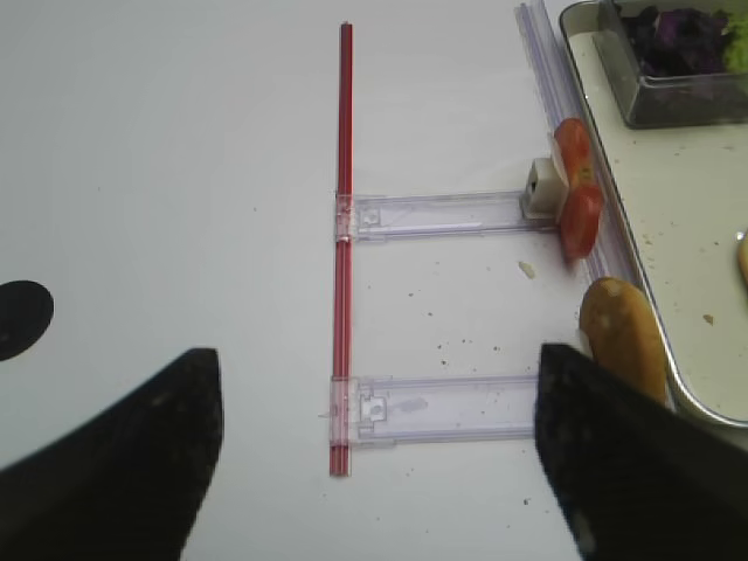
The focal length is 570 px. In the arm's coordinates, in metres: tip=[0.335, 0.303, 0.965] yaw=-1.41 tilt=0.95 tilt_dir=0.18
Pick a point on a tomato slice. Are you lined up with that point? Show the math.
Tomato slice: at (582, 209)
Spot straight below the gripper: (384, 533)
Gap right in the picture ~ 0.120 m
Gap up in the picture ~ 0.165 m
Picture right, in the arm's axes = (cos(yaw), sin(yaw)) = (cos(-1.41), sin(-1.41)) = (0.160, -0.987)
Picture up, in the arm's axes = (-sin(yaw), cos(yaw)) = (0.987, 0.160)
Move = gap right * picture right + gap up * picture up = 0.120 * (0.160, -0.987) + 0.165 * (0.987, 0.160) = (0.182, -0.092) m
Target = tip + move = (0.335, 0.303) + (0.182, -0.092) = (0.517, 0.211) m
Distance to move = sqrt(0.182**2 + (-0.092)**2) = 0.204 m
Lined up (within 0.02 m)? 0.204 >= 0.02, so no
